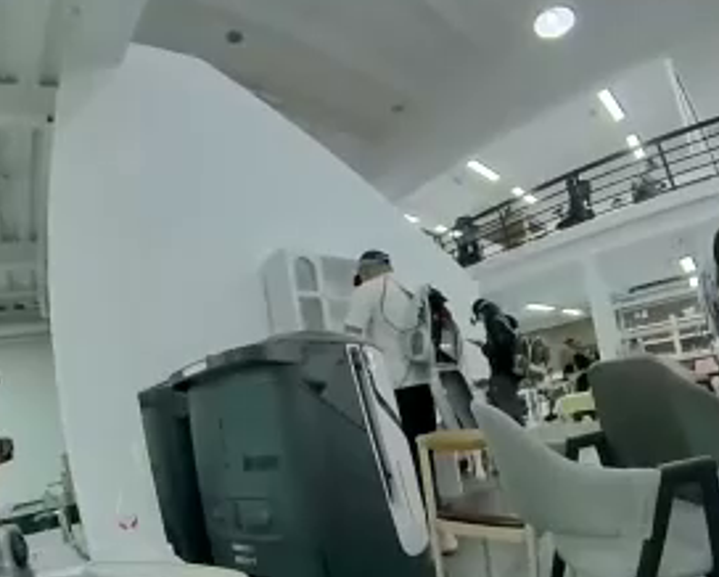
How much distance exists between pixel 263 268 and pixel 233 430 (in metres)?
1.798

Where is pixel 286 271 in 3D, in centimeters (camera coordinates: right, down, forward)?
(-47.0, -12.0, 265.1)

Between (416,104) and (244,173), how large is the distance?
504.2 centimetres

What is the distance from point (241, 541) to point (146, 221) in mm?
1891

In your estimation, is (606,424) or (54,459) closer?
(606,424)

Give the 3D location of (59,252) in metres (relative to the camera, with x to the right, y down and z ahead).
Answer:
(-1.010, -0.181, 1.223)

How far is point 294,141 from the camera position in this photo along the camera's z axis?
11.557ft

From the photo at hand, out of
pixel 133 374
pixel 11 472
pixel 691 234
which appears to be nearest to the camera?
pixel 133 374

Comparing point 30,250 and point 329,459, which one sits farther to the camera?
point 30,250

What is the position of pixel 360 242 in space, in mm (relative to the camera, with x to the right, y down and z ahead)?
(12, -405, 3598)

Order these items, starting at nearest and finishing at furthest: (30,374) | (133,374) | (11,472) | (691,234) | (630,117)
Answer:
(133,374)
(11,472)
(30,374)
(691,234)
(630,117)

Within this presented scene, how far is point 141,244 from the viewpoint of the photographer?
2132 millimetres

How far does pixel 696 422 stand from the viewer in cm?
70.0

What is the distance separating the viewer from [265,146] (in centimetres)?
324.7

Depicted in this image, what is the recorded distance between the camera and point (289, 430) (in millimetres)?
1012

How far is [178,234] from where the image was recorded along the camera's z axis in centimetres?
236.3

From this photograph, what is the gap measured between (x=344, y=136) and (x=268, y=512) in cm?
715.3

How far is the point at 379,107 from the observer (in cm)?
694.9

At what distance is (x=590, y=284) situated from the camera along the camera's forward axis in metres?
5.088

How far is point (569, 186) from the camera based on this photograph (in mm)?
5722

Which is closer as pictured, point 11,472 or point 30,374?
point 11,472

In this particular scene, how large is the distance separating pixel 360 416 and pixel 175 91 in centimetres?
281.6

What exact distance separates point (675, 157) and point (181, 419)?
6.300 m
